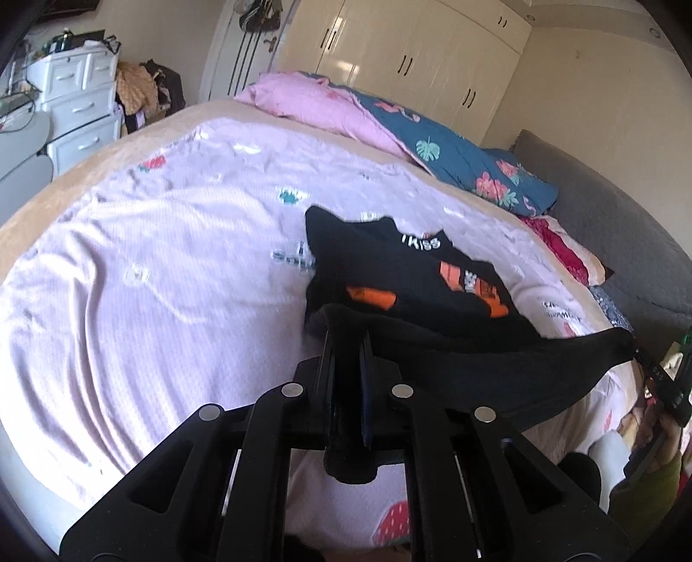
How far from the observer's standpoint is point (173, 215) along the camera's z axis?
30.3 centimetres

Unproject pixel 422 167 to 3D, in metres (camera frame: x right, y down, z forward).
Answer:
(0.355, -0.498, 1.129)

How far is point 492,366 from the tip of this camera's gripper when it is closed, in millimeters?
121

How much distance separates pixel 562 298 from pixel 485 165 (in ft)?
2.547

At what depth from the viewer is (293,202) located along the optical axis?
0.438 metres

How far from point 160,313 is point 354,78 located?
276.4 cm

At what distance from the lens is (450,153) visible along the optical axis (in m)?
1.067

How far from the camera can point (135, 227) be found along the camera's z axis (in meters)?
0.266

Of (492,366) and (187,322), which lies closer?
(492,366)

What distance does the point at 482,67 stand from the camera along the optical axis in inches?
76.12

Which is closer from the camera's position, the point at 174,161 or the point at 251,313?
the point at 251,313

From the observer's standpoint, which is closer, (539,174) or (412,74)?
(539,174)

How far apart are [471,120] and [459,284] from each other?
2.934 metres

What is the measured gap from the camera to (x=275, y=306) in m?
0.272

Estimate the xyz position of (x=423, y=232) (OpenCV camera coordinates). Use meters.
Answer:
(0.168, -0.092, 0.552)

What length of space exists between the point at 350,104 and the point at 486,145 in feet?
7.515

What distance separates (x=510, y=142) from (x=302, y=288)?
9.641 ft

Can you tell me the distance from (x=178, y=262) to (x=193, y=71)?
128.17 inches

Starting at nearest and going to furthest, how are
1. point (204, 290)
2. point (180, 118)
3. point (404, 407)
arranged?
point (404, 407) → point (204, 290) → point (180, 118)

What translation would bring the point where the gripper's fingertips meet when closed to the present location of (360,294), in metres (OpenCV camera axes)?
(0.018, -0.013, 0.184)

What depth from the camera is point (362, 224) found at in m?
0.455

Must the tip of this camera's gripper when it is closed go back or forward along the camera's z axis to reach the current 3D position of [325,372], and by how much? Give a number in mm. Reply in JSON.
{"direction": "back", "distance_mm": 42}

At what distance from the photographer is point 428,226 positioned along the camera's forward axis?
23.21 inches

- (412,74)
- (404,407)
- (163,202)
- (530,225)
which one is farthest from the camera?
(412,74)

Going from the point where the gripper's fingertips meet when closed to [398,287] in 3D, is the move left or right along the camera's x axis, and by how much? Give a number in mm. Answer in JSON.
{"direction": "right", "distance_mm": 70}

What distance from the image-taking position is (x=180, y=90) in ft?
4.728

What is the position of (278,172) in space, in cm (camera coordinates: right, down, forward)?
(-14.0, -21.7, 51.9)
